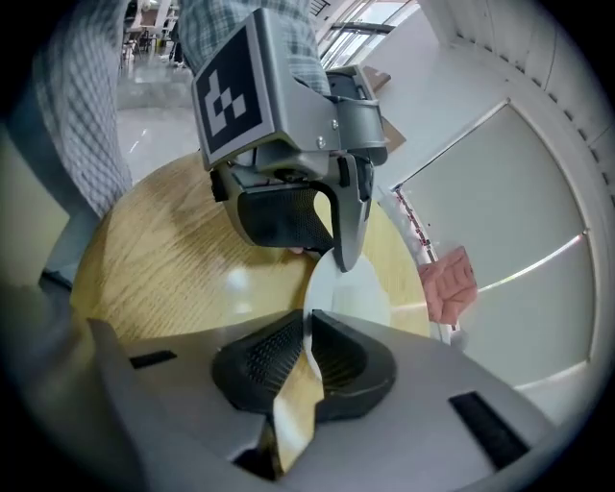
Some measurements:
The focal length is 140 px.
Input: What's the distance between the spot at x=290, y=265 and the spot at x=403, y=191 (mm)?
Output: 2107 millimeters
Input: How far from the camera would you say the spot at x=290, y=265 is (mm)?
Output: 139 millimeters
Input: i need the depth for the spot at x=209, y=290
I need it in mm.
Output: 91 millimeters
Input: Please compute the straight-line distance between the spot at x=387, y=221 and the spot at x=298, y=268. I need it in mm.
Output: 294 millimeters
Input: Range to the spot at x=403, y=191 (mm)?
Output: 1671 millimeters
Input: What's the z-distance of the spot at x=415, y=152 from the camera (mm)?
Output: 1398 millimeters
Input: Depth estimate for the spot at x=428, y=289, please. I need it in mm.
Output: 1026 millimeters
